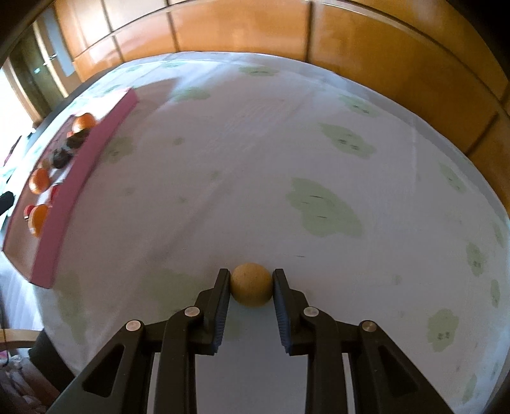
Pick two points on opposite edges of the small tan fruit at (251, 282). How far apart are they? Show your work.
True size ≈ 2.6 cm
Endpoints: (251, 262), (251, 307)
Size in the image = 307 - 262 = 45 px
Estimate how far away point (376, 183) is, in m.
0.158
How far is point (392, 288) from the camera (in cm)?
11.9
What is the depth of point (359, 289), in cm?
12.1
